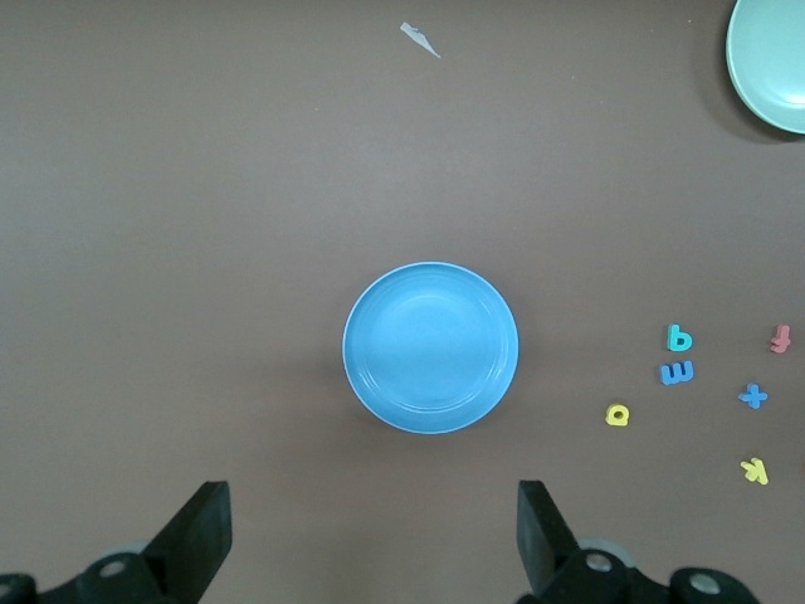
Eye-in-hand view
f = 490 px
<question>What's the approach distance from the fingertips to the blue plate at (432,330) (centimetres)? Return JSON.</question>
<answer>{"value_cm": 40.2}</answer>
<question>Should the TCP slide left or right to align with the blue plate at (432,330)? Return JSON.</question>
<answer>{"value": "right"}</answer>
